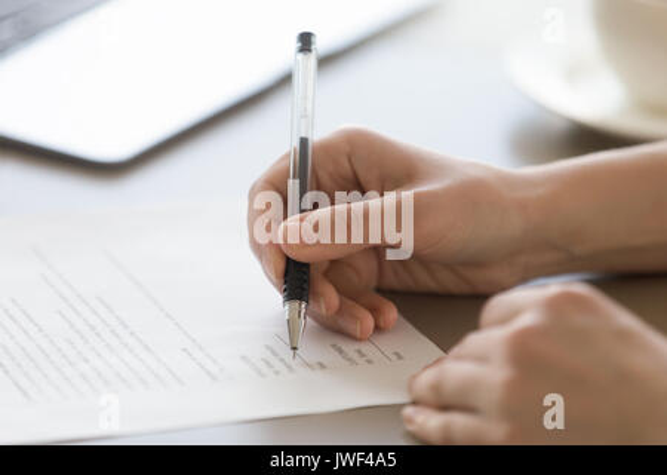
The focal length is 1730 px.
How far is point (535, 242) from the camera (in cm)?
78.1
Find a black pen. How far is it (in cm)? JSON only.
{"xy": [298, 180], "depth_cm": 77.2}
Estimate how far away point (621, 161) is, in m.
0.799
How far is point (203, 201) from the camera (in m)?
0.853
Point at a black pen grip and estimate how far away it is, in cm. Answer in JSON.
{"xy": [297, 281], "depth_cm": 73.4}
